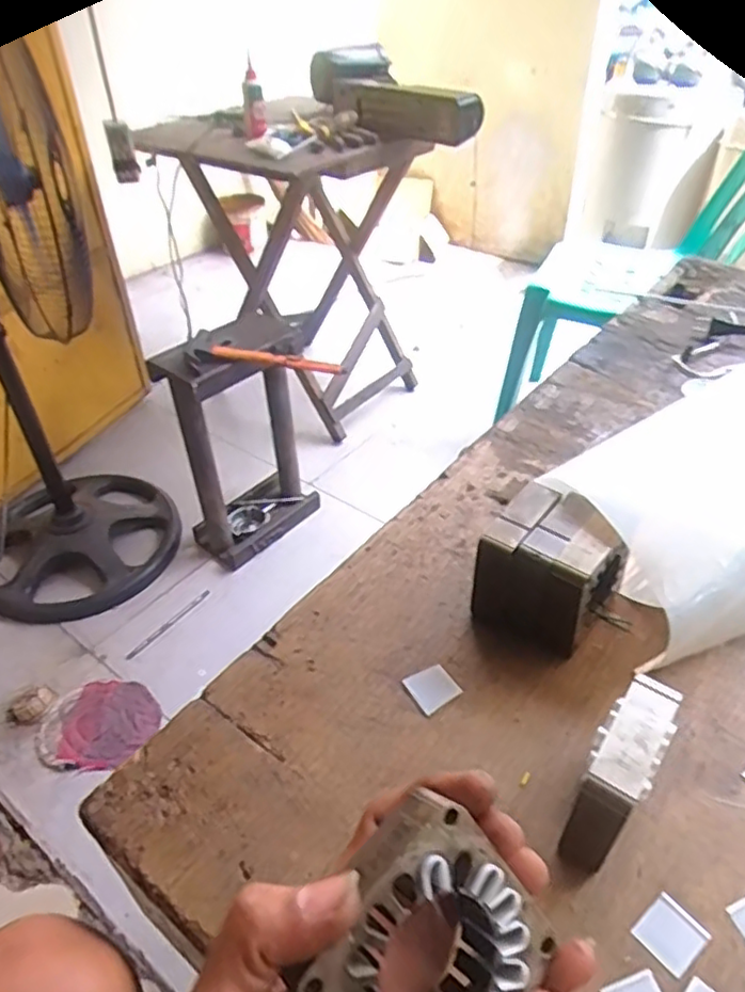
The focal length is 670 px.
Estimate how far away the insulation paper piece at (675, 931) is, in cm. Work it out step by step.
Endpoints: (645, 911), (696, 959)
Real size: about 3.3 cm
Size in pixels = sqrt((696 - 645)^2 + (959 - 911)^2) = 70 px
Distance from the camera = focal length * real size / size in pixels = 670 * 3.3 / 70 = 31.6 cm
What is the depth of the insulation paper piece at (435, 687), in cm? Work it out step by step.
Endpoints: (412, 701), (449, 674)
Real size: about 2.8 cm
Size in pixels = sqrt((449 - 412)^2 + (701 - 674)^2) = 46 px
Distance from the camera = focal length * real size / size in pixels = 670 * 2.8 / 46 = 40.8 cm
